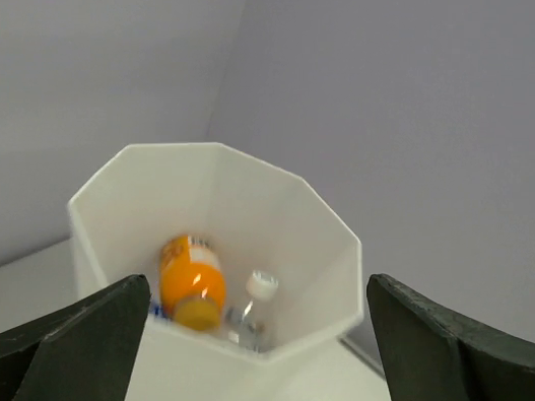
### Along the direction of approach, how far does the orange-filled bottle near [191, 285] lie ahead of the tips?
~109 mm

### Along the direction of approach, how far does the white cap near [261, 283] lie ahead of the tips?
~133 mm

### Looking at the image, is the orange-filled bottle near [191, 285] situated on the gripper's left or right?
left

